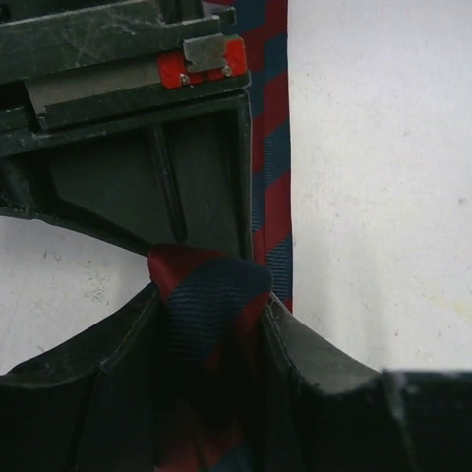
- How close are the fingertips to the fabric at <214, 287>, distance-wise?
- Approximately 2.6 centimetres
